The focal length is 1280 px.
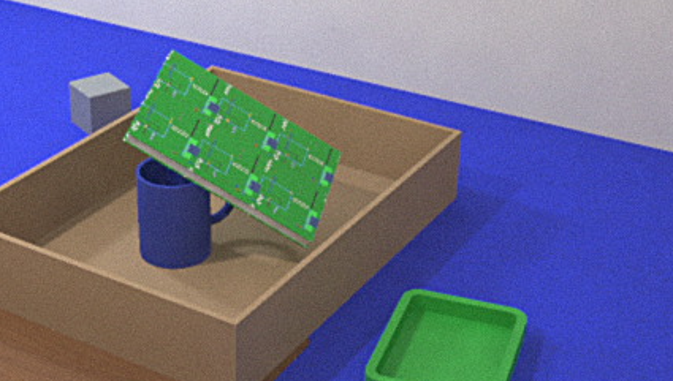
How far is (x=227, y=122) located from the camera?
1.182m

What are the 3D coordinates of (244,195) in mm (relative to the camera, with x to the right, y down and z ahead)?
(-82, 4, 1137)

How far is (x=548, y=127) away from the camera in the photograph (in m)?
1.462

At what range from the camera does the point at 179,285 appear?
3.739ft

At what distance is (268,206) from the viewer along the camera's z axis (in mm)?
1144

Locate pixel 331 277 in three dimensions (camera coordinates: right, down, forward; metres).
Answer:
(-0.004, 0.074, 1.092)

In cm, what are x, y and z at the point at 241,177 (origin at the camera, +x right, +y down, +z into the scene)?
(-8.5, -1.1, 114.8)

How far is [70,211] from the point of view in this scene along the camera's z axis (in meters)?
1.233

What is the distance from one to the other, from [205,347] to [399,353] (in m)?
0.171

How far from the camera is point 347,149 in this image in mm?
1343

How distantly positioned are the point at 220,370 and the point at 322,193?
25.5 cm

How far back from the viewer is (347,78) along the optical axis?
1.568m

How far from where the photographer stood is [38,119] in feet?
4.727

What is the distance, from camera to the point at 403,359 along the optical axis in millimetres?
1055
